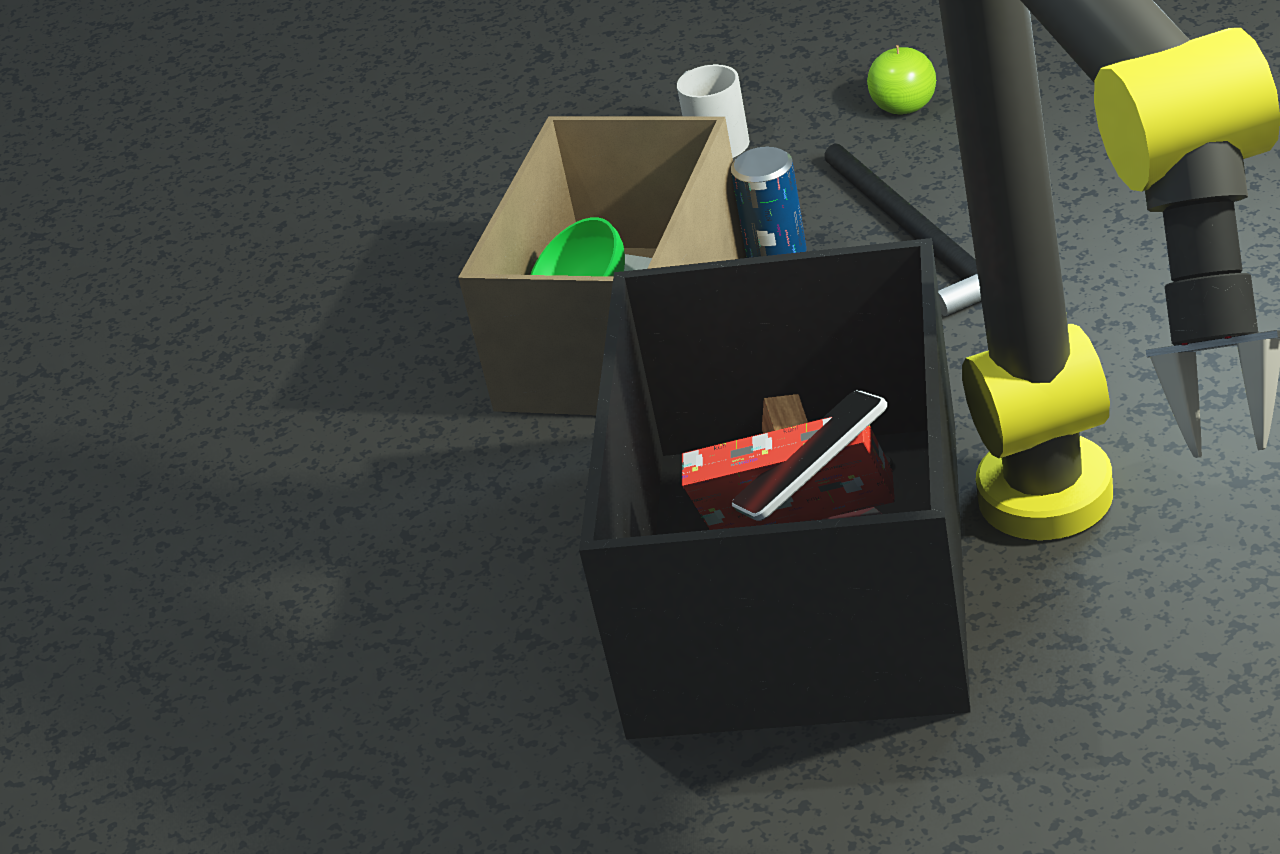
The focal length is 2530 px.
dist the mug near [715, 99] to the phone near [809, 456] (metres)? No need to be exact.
0.8 meters
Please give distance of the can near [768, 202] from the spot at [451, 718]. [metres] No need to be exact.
0.7 meters
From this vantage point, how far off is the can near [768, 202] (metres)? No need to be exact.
2.7 meters
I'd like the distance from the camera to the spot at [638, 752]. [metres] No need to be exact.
2.2 meters
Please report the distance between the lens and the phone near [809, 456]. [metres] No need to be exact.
2.2 meters
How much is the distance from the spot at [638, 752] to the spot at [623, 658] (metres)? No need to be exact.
0.1 meters
